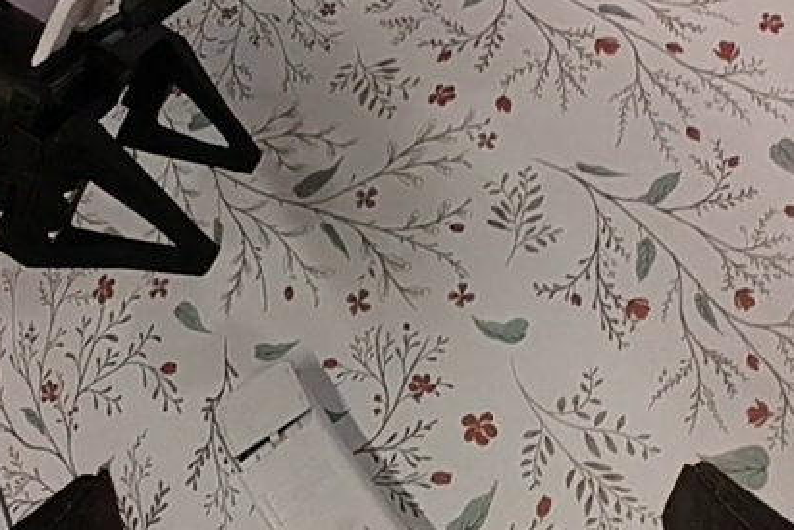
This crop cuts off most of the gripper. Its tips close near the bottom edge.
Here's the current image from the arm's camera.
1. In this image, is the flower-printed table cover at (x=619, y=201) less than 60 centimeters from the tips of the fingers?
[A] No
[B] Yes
[B]
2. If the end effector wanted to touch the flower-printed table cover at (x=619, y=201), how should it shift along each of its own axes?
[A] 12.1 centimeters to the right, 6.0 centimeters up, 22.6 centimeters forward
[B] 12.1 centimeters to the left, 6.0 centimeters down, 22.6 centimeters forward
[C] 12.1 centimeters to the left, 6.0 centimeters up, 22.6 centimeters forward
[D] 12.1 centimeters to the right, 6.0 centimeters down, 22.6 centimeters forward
[D]
